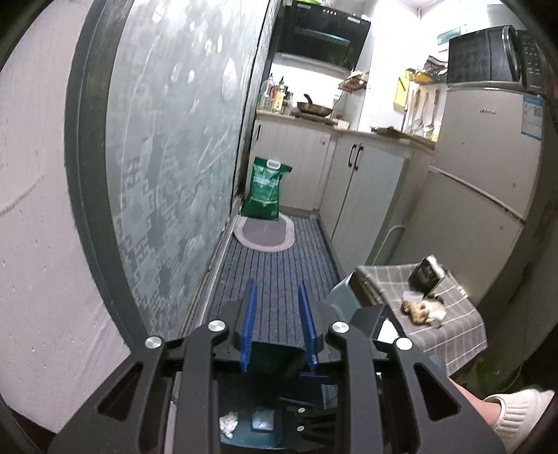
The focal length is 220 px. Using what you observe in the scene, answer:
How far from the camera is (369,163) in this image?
882mm

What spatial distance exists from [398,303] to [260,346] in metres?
0.278

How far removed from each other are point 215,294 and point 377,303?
0.697 meters

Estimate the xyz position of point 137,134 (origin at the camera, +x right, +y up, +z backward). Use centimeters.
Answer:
(-17.2, 12.0, -20.5)

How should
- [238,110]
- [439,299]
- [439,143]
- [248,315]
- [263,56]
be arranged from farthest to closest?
[263,56] → [238,110] → [439,143] → [439,299] → [248,315]

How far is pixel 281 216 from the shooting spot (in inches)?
63.69

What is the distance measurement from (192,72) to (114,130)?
22.3cm

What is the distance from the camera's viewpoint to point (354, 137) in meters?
1.102

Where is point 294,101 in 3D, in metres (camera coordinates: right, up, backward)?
(0.155, 1.135, -1.621)

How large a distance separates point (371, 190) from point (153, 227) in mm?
819

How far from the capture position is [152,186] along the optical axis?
28.0 centimetres

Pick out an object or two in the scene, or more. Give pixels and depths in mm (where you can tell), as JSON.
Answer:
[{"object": "tissue", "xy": [228, 423]}, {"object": "green bag", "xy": [266, 189], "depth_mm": 1447}, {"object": "packet", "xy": [262, 419]}, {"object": "striped blue floor mat", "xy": [276, 272], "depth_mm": 1040}, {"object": "grey checked cloth", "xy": [450, 335]}, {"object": "dark tilted carton", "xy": [425, 278], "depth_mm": 317}]

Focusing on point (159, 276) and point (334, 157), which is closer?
point (159, 276)

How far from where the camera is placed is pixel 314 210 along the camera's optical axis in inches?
65.28

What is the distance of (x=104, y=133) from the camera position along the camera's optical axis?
5.65 inches

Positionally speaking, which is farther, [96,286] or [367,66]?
[367,66]

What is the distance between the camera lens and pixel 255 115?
4.370 feet

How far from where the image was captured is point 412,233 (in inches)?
24.43
